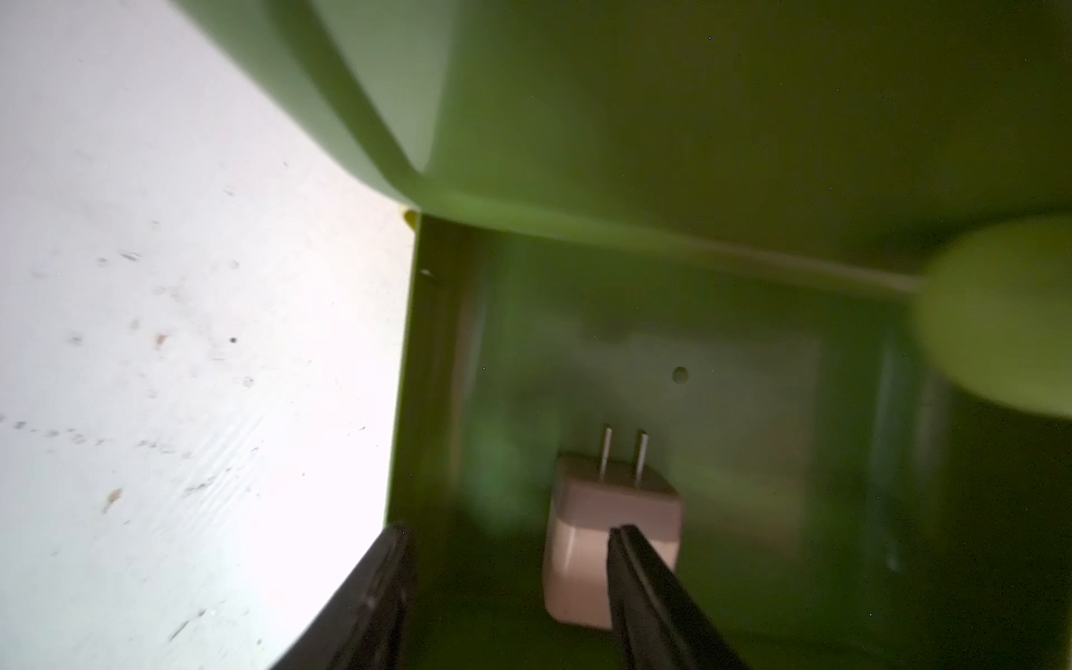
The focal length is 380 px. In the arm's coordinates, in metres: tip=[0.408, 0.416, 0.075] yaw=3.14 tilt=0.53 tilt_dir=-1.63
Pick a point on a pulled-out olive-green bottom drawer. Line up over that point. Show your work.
Pulled-out olive-green bottom drawer: at (724, 417)
Going straight down, the gripper lands at: (518, 485)
Gap right in the image: about 0.083 m
Gap up in the image: about 0.024 m
Image right, in the arm's axes = (cos(yaw), sin(yaw)) = (cos(3.14), sin(3.14)) = (-1.000, 0.002)
Image up, in the arm's axes = (-sin(yaw), cos(yaw)) = (-0.002, -1.000)
Move = gap right * image right + gap up * image up = 0.083 * (-1.000, 0.002) + 0.024 * (-0.002, -1.000) = (-0.083, -0.024) m
New position = tip + move = (0.408, 0.416) + (-0.083, -0.024) = (0.325, 0.392) m
Length of the move = sqrt((-0.083)^2 + (-0.024)^2) = 0.086 m
Lined up already (within 0.02 m)? 0.086 >= 0.02, so no
